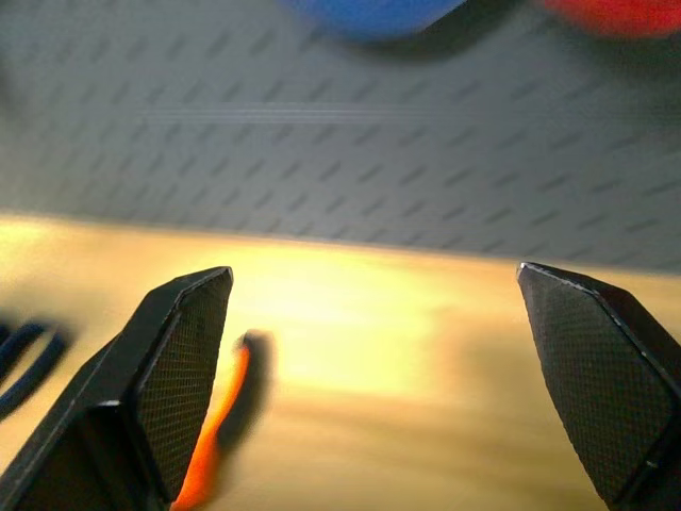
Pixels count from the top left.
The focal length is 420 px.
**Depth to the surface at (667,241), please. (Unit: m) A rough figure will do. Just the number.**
0.24

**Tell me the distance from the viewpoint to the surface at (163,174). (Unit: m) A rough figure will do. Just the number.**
0.29

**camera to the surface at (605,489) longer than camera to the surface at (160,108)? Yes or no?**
No

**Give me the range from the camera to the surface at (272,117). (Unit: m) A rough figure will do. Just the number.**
0.24

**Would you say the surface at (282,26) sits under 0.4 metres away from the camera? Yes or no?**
Yes

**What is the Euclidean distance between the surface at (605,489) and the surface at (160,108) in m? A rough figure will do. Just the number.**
0.27

